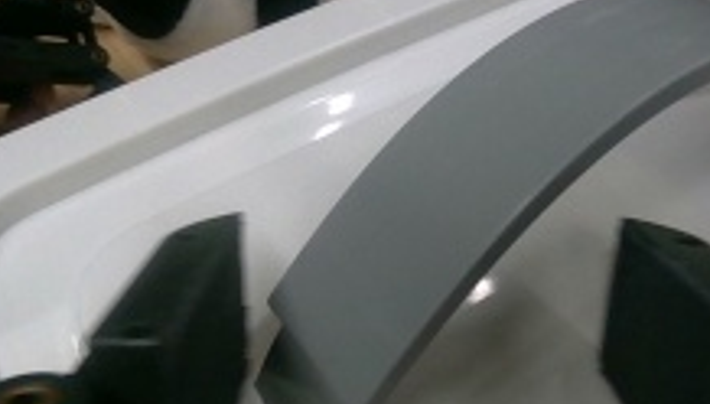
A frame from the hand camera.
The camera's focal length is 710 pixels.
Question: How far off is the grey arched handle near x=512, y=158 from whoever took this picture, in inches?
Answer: 4.1 inches

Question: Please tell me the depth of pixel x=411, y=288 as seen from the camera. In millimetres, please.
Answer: 104 millimetres

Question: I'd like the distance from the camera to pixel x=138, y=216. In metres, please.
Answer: 0.156 metres

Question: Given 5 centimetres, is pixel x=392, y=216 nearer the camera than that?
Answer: no

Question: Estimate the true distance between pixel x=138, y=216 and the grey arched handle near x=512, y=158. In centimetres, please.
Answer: 8.8 centimetres

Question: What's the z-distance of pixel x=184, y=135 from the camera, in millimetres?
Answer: 167 millimetres

